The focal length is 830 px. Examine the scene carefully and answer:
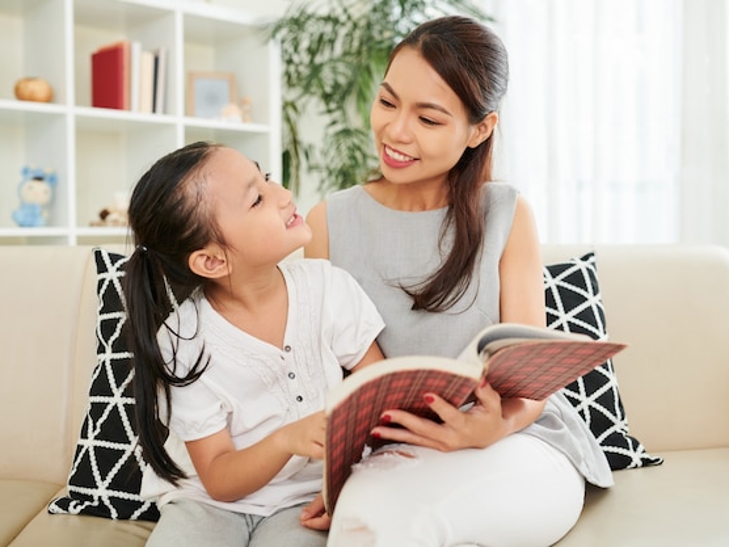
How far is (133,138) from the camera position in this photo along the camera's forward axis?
11.1 ft

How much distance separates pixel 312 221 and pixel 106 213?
5.66 feet

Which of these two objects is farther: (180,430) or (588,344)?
(180,430)

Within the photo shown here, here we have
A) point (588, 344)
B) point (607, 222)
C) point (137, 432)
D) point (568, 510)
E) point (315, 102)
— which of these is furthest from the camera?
point (315, 102)

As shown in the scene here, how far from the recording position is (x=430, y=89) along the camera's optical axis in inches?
55.8

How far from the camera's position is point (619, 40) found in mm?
3064

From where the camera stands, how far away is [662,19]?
2.92 m

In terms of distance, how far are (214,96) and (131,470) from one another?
2.24m

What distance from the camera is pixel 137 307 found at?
133 cm

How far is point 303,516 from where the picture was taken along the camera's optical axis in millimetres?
1245

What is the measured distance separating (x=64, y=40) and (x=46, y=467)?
1.77 metres

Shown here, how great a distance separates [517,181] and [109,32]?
5.81ft

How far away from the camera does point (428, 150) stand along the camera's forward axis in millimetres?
1429

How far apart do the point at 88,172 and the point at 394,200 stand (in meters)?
2.10

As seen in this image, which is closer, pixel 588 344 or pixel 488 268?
pixel 588 344

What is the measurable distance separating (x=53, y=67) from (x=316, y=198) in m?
1.36

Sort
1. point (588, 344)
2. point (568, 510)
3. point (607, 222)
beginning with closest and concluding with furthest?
point (588, 344) → point (568, 510) → point (607, 222)

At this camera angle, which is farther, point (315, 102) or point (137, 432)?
point (315, 102)

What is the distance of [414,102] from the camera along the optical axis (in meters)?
1.42

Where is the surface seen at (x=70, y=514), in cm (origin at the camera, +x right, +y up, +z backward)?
(-51, -42, -145)

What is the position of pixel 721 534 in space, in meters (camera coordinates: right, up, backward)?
(0.55, -0.40, -1.26)

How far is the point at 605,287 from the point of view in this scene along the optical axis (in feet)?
5.93

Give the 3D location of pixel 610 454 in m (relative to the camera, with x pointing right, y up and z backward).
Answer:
(0.48, -0.35, -1.59)
